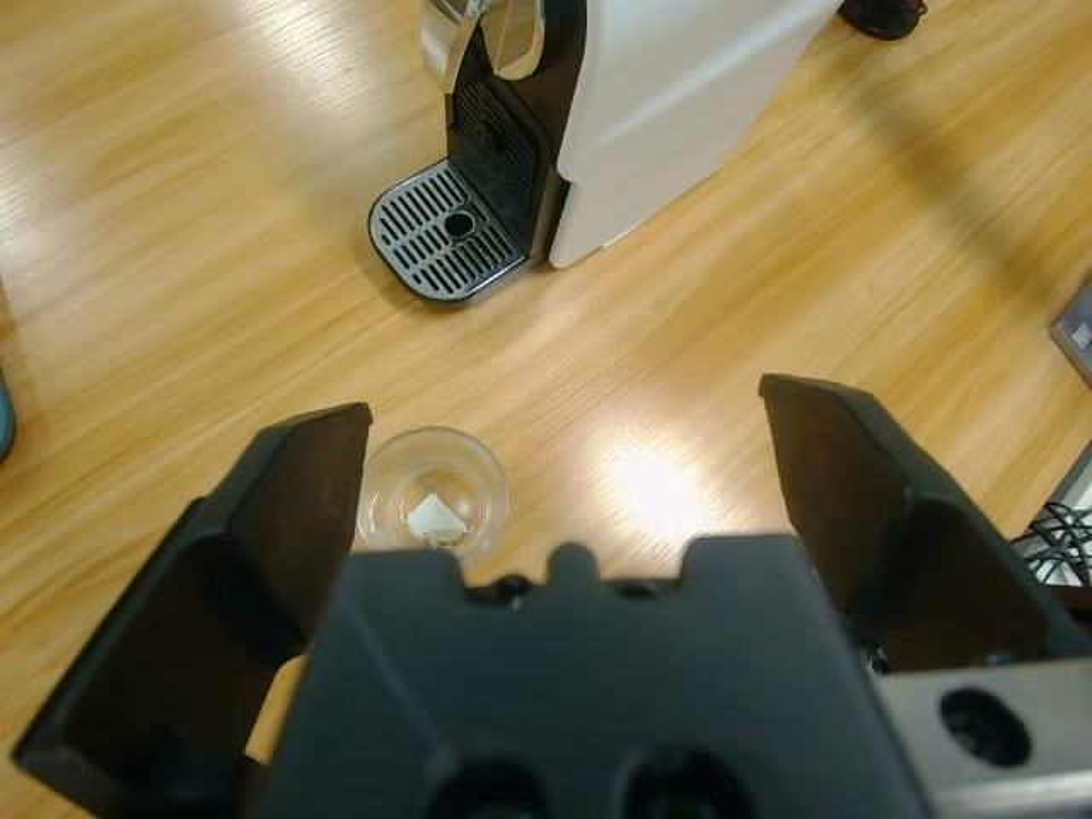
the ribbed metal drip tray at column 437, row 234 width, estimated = 7.3 centimetres
